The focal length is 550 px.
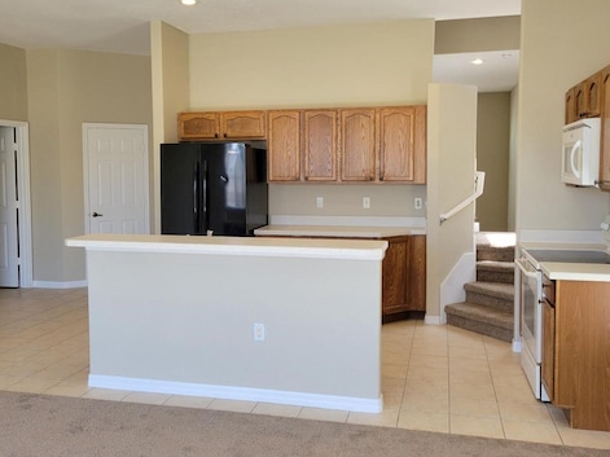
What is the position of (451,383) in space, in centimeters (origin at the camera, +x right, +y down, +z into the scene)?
(99, 104, 383)

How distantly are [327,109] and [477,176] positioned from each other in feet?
6.45

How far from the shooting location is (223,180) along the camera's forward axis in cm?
522

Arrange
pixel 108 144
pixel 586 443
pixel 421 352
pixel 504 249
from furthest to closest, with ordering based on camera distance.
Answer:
pixel 108 144, pixel 504 249, pixel 421 352, pixel 586 443

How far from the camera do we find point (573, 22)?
13.7ft

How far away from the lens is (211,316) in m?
3.51

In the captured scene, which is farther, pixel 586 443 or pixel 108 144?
pixel 108 144

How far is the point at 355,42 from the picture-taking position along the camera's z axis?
5607 mm

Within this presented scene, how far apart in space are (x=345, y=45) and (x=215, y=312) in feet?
11.0

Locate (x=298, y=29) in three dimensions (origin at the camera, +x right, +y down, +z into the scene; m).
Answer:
(-0.07, -2.09, 5.71)

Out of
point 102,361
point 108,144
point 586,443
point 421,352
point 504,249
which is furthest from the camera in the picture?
point 108,144

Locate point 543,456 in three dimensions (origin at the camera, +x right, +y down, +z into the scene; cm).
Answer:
(118, 113, 285)

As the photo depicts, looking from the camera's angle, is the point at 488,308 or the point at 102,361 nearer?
the point at 102,361

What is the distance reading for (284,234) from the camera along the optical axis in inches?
210

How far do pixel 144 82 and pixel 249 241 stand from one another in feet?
14.5

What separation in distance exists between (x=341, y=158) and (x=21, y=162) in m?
4.00

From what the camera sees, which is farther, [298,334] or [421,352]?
[421,352]

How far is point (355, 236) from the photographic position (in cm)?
521

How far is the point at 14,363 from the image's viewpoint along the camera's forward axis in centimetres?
419

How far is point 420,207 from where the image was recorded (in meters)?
5.65

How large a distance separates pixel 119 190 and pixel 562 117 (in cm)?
514

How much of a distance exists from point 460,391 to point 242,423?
1461 millimetres

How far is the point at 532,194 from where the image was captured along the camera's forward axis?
438 cm
